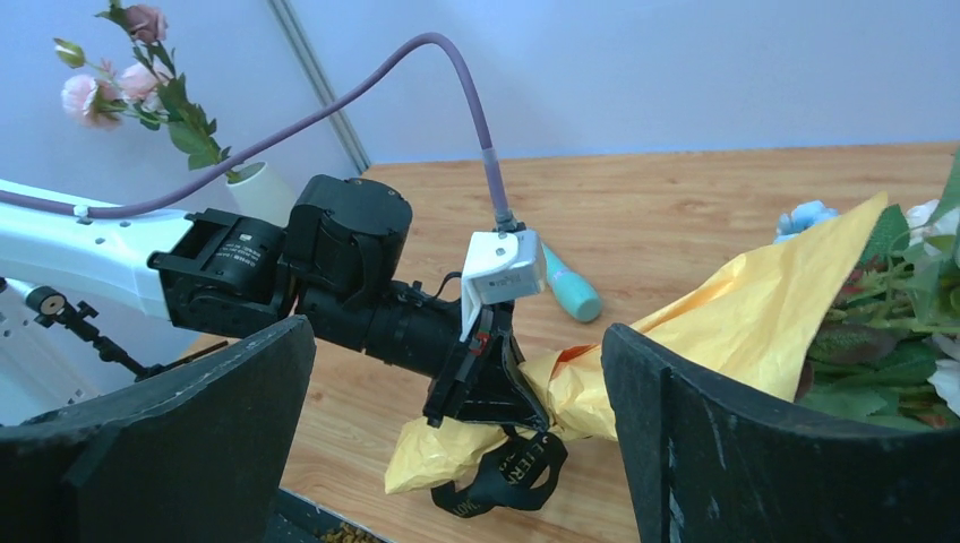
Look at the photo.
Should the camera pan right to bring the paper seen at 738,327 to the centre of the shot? yes
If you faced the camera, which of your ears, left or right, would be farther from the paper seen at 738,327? right
